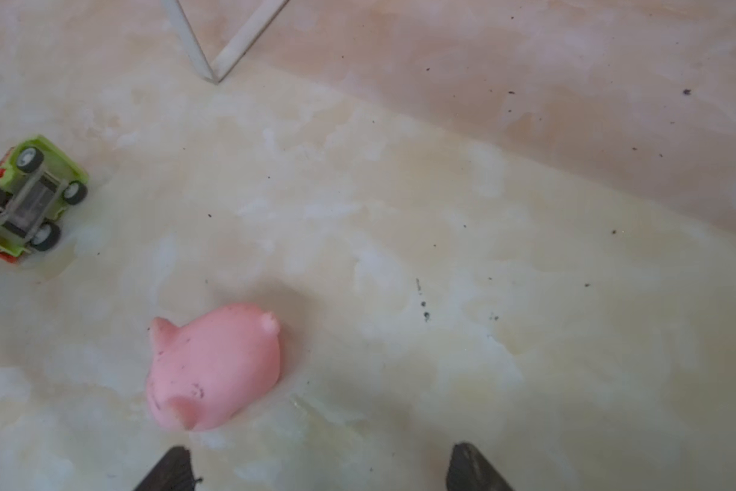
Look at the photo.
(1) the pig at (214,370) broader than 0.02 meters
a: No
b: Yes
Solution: b
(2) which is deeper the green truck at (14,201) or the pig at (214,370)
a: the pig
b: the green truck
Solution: b
